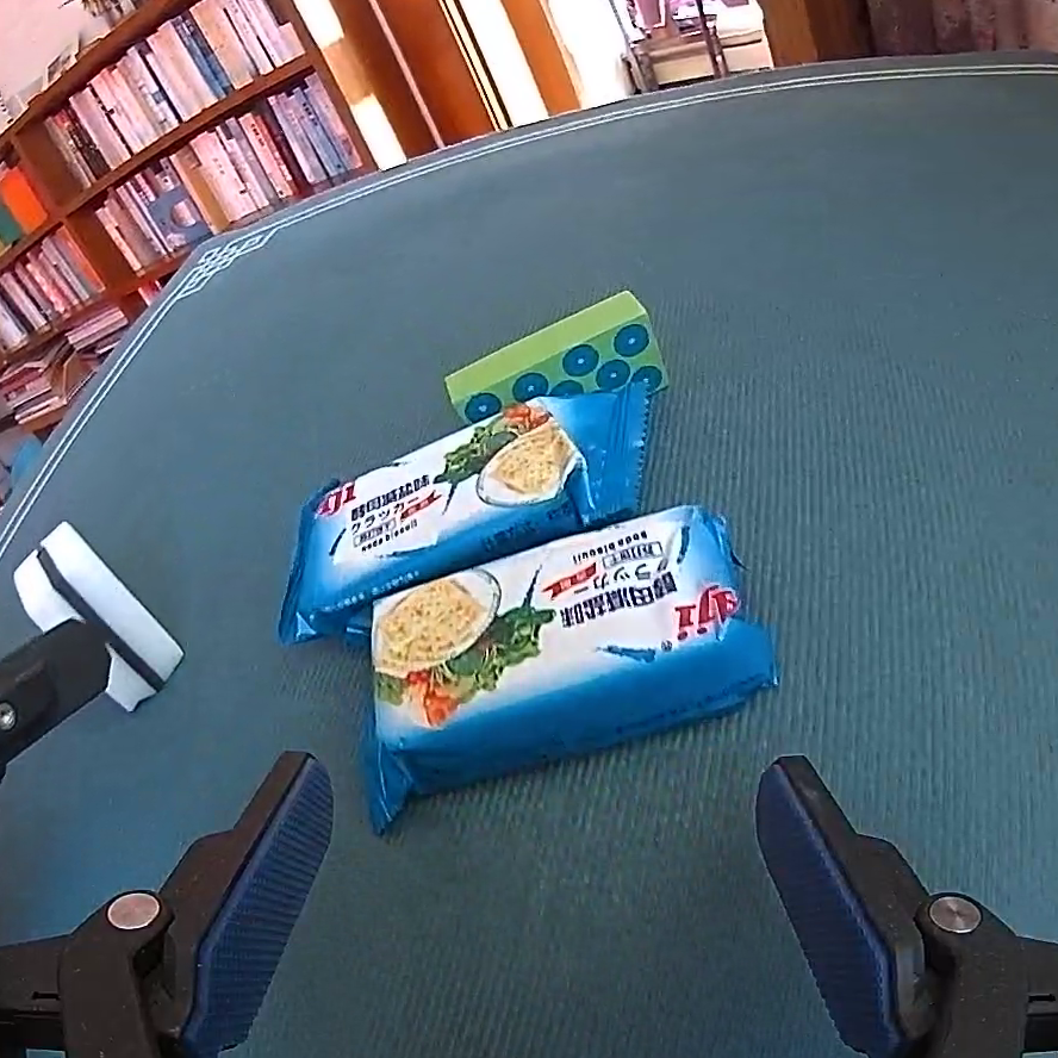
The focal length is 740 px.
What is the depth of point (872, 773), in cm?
12.7
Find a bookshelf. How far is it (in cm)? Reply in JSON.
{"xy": [256, 87], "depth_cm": 103.9}
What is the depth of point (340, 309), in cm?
33.7
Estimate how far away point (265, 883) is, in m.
0.084
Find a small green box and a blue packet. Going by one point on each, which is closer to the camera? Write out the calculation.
Small green box: pixel (608, 344), depth: about 19.8 cm
Blue packet: pixel (608, 635), depth: about 14.2 cm
Depths: 14.2 < 19.8
Answer: blue packet
